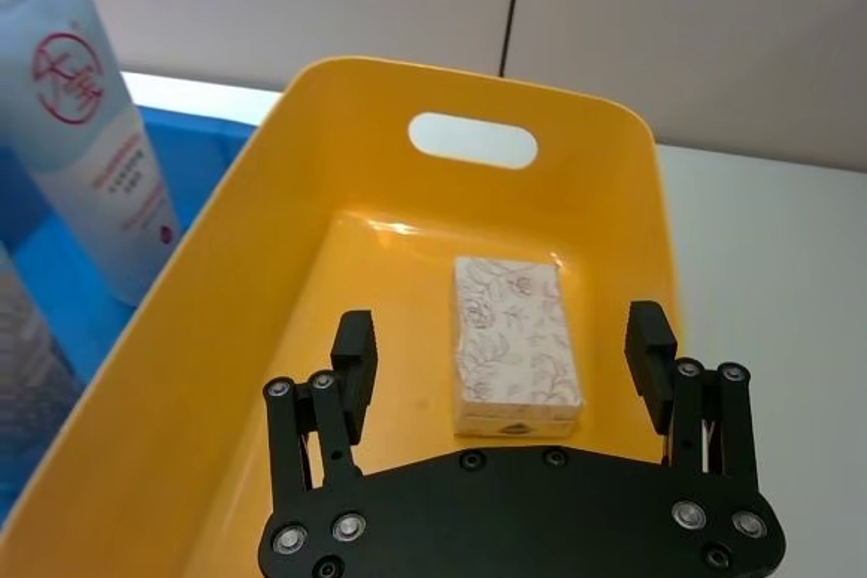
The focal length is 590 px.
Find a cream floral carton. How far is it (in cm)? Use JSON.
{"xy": [515, 390], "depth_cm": 30.7}
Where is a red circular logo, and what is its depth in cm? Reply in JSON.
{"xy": [67, 70], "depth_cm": 24.5}
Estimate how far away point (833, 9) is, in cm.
45.8
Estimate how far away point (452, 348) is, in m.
0.34
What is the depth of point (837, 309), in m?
0.43
